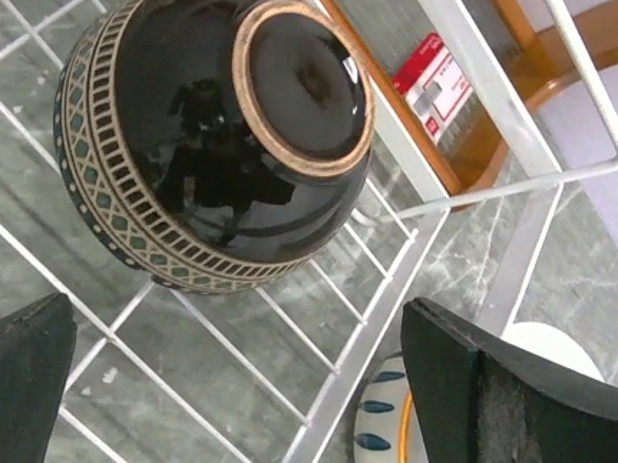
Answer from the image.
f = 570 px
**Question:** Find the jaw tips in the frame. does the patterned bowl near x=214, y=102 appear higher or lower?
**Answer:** Higher.

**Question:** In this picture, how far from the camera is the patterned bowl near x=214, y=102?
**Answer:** 0.149 m.

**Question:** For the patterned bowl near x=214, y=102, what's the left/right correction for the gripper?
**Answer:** Left by 0.009 m.

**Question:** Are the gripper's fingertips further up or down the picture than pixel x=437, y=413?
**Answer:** Up.

